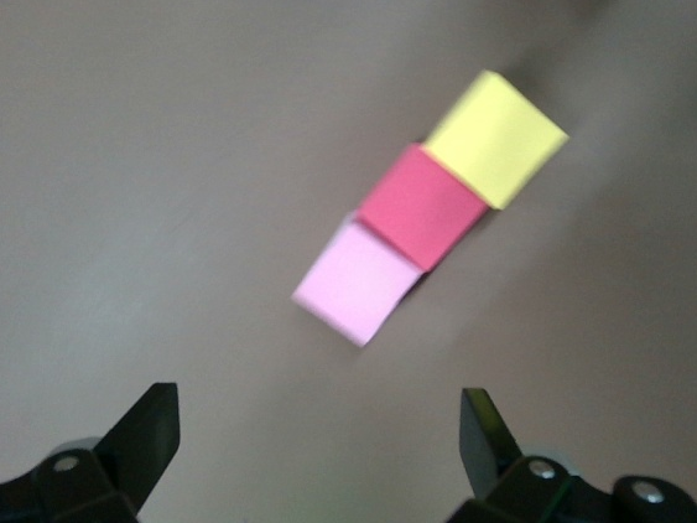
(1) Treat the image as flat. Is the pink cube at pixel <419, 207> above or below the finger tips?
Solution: above
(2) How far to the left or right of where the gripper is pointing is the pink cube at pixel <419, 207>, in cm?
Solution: 5.4 cm right
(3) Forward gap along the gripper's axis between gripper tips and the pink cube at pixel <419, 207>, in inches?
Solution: 5.9 in
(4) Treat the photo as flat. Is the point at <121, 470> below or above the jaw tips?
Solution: below
